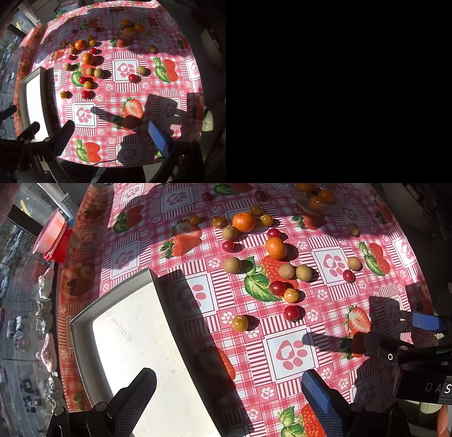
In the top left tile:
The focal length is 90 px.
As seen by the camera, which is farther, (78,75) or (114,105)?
(78,75)

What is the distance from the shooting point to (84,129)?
0.23 meters

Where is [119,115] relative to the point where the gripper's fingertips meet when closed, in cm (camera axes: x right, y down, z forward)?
(2.1, 1.4, 9.7)

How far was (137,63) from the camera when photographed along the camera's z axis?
0.23 m

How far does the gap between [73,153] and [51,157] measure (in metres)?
0.25

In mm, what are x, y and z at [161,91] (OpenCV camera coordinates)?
(143, -13, 216)

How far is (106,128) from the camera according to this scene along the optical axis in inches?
8.94

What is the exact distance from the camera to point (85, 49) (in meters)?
0.26

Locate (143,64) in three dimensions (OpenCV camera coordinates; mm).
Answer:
(95, -94, 229)

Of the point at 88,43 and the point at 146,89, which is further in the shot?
the point at 88,43

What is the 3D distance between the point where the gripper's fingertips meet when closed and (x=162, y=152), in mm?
88

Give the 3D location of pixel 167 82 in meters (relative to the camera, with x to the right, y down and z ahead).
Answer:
(0.166, -0.039, 0.215)

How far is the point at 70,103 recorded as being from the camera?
24.7 cm

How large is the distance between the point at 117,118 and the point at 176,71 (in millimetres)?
239

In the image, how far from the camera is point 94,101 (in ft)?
0.78

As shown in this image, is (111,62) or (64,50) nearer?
(111,62)

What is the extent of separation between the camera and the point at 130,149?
21.2cm

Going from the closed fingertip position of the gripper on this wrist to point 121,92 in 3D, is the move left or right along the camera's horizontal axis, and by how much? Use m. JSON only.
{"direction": "right", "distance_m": 0.027}

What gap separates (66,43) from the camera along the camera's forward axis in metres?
0.27

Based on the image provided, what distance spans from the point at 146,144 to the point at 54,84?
35.8 cm

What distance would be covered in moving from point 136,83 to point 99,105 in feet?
0.39

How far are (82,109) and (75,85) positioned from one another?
3.05 inches

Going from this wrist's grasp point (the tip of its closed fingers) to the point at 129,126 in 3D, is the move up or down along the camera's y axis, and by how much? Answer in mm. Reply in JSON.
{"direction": "down", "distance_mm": 45}

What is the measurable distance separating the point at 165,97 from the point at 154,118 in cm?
6.8

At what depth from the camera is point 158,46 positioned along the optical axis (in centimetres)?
22.7
